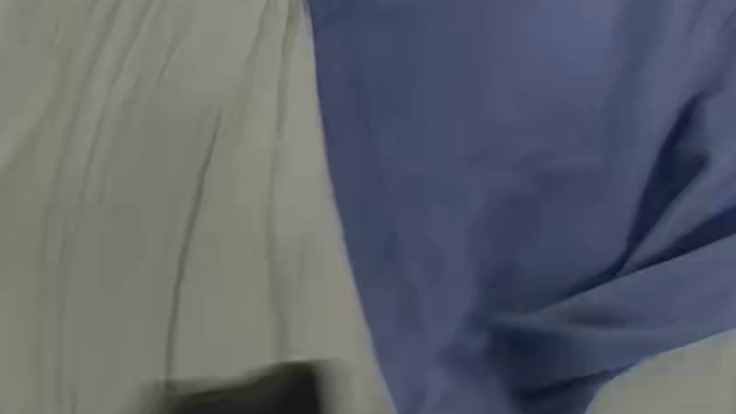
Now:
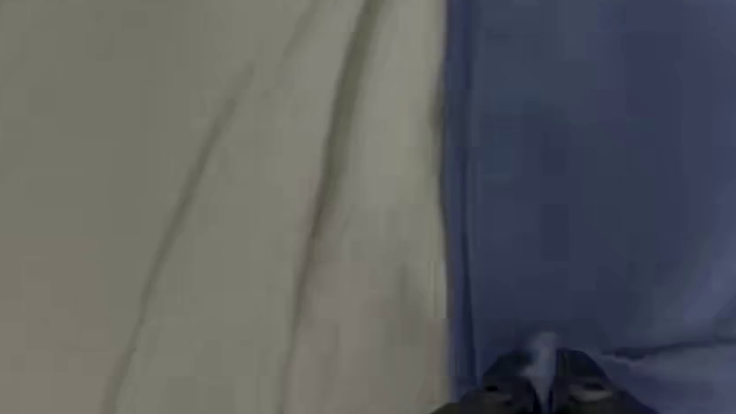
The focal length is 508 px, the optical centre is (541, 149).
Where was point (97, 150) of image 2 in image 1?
[166, 155]
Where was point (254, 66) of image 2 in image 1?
[235, 87]
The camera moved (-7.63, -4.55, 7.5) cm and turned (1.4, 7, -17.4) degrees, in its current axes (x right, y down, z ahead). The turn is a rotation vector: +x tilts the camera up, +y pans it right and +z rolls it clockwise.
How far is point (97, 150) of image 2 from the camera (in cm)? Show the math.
In image 1: (166, 155)
Lens distortion: too large to triangulate
Depth ≈ 8.6 cm
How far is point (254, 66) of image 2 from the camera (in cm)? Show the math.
In image 1: (235, 87)
Lens distortion: too large to triangulate
Depth ≈ 10.5 cm
